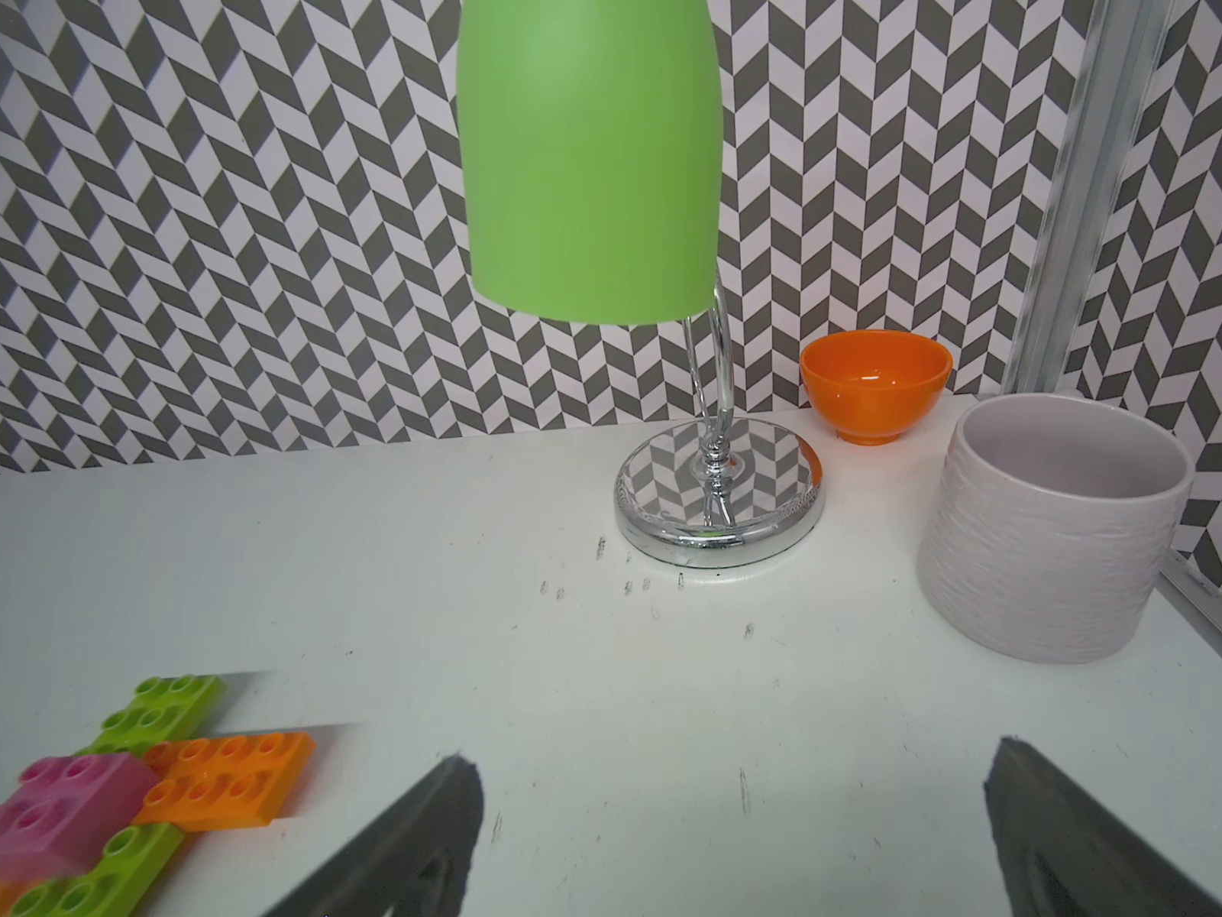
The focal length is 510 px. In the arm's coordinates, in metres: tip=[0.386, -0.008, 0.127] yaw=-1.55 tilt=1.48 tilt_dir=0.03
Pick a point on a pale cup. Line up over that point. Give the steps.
Pale cup: at (1056, 524)
Spot straight below the gripper: below the image
Offset right in the image ≈ 0.143 m
Offset up in the image ≈ 0.111 m
Image right, in the arm's axes = (cos(yaw), sin(yaw)) = (cos(-1.55), sin(-1.55)) = (0.021, -1.000)
Image up, in the arm's axes = (-sin(yaw), cos(yaw)) = (1.000, 0.021)
Move = offset right × image right + offset up × image up = 0.143 × (0.021, -1.000) + 0.111 × (1.000, 0.021) = (0.114, -0.141) m
Target = tip + move = (0.386, -0.008) + (0.114, -0.141) = (0.500, -0.149) m
Distance to move = √(0.114² + (-0.141)²) = 0.181 m
Already lined up (within 0.02 m)? 0.181 ≥ 0.02, so no
